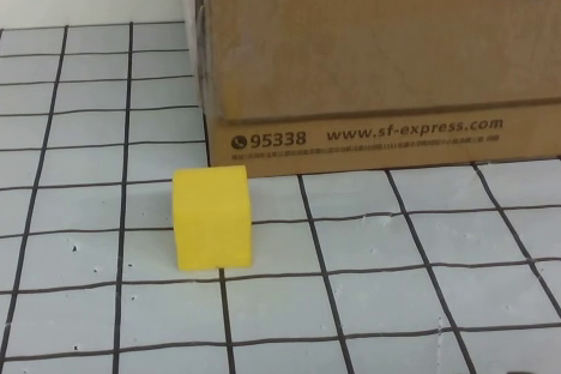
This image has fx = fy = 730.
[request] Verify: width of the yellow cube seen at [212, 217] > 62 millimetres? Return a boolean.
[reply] False
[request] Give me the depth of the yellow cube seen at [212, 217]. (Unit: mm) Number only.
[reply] 330
